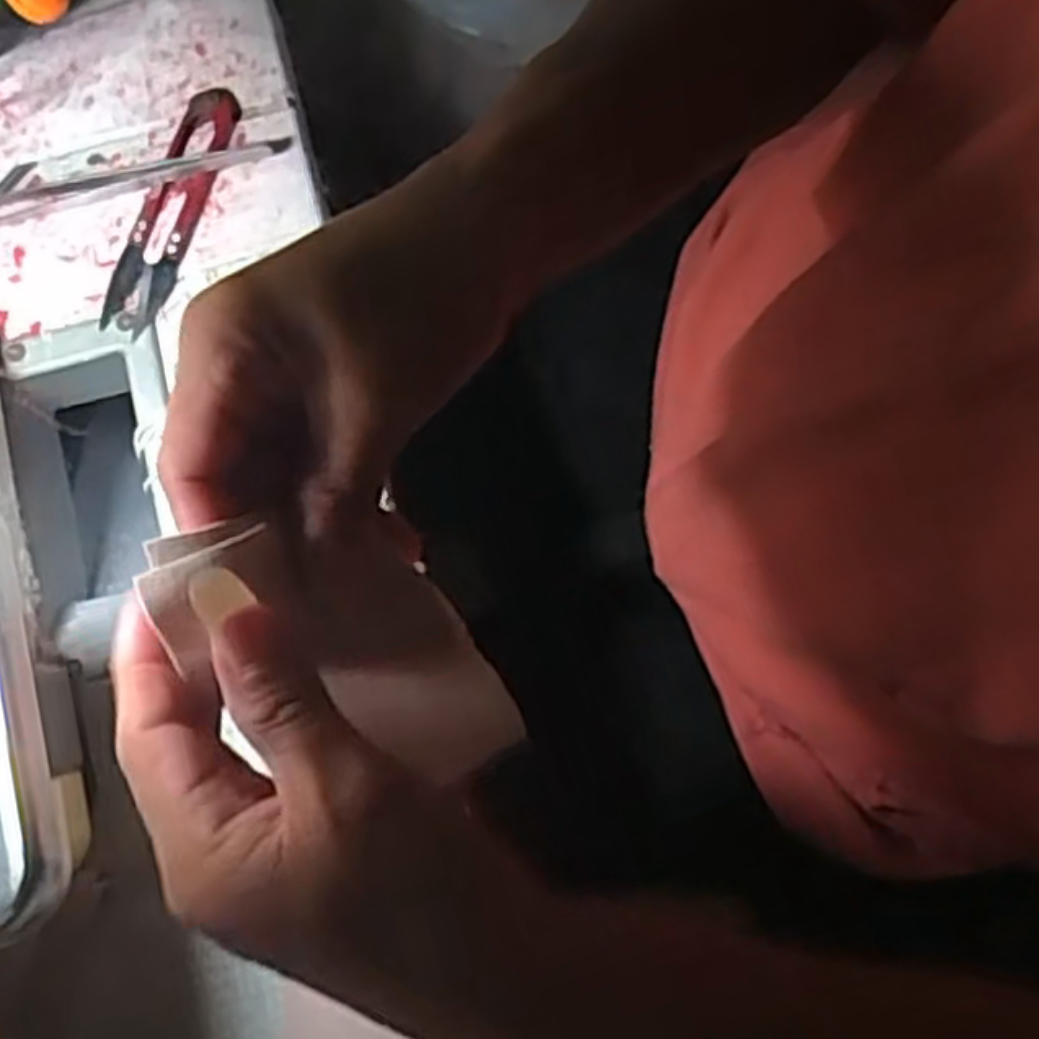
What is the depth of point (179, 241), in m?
0.430
